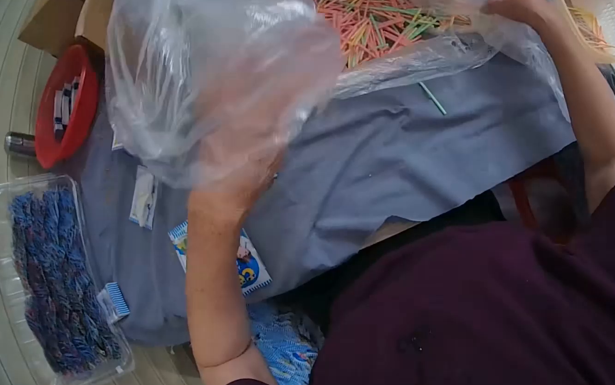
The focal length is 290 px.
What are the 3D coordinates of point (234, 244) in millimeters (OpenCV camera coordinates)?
(-68, 47, 253)

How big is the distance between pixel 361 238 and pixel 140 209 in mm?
374

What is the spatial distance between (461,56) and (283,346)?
0.63 meters

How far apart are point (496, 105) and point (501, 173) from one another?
9.8 cm

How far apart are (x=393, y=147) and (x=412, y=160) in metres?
0.03

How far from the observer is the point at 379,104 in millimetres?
364

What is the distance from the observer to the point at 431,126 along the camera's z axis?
0.35m

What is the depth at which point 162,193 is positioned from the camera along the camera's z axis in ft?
1.50

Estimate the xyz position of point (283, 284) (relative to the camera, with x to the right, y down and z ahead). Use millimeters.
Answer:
(-37, 131, 394)

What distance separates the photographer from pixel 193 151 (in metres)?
0.16

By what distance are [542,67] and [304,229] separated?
1.390 feet

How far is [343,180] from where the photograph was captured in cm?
37.1

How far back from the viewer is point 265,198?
1.295 ft

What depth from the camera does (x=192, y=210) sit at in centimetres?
23.4

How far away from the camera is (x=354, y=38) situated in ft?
1.19

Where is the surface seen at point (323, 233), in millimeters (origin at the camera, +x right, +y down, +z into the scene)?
(20, 54, 375)

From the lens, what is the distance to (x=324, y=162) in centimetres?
37.8
